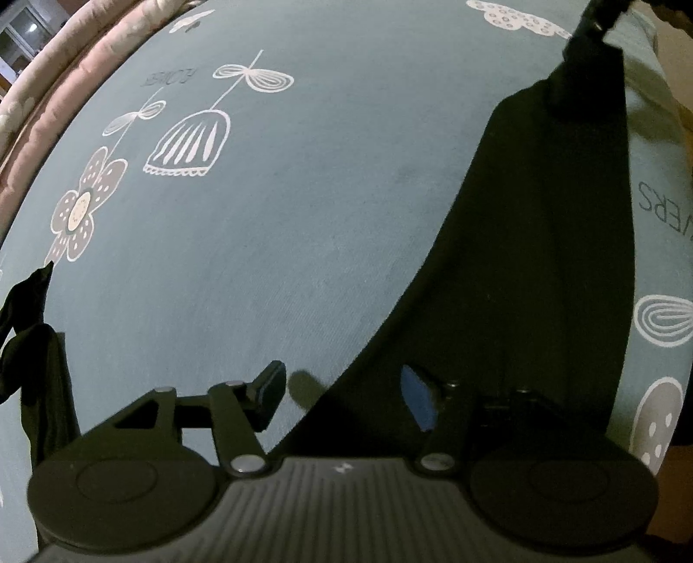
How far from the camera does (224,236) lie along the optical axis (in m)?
0.21

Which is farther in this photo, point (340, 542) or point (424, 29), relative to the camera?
point (424, 29)

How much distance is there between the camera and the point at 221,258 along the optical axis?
204 mm

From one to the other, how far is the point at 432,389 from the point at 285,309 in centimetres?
10.0

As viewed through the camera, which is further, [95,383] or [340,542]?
[95,383]

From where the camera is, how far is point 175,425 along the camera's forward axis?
3.11 inches

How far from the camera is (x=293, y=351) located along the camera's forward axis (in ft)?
0.58

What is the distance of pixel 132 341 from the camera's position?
7.88 inches

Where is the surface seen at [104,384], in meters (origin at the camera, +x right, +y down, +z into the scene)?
(-0.186, 0.070, 0.194)

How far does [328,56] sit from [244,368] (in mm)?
283

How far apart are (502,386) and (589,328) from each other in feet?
0.19

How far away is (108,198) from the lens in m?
0.26

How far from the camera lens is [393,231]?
0.603ft

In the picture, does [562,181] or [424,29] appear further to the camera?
[424,29]

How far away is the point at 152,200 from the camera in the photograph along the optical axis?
0.784 ft

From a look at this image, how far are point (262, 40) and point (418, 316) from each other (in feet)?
1.19

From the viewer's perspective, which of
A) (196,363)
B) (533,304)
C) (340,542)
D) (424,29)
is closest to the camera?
(340,542)

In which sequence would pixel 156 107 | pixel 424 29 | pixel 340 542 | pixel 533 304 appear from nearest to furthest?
pixel 340 542 < pixel 533 304 < pixel 424 29 < pixel 156 107

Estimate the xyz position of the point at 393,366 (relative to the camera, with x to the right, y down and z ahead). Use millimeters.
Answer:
(26, 36, 159)

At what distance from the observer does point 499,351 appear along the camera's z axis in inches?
5.68

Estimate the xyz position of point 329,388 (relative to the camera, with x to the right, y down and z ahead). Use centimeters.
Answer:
(-0.7, 4.9, 16.4)

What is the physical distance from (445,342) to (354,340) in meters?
0.05

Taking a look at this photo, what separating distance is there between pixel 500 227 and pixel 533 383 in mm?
84
